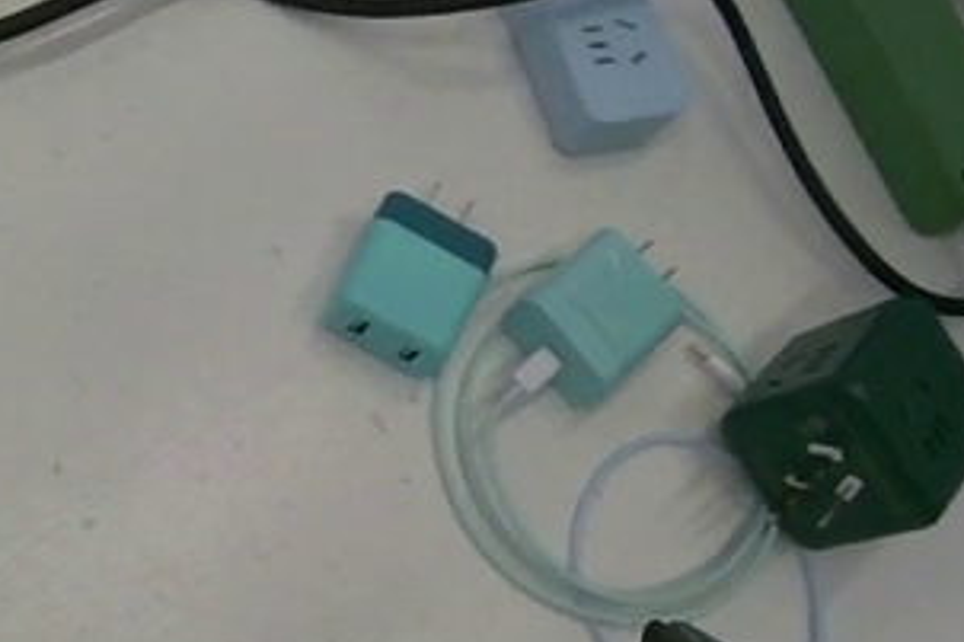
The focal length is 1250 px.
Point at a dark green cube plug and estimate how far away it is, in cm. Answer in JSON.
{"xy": [866, 426], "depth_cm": 36.8}
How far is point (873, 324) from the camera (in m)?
0.39
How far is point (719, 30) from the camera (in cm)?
48.8
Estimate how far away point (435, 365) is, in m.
0.39
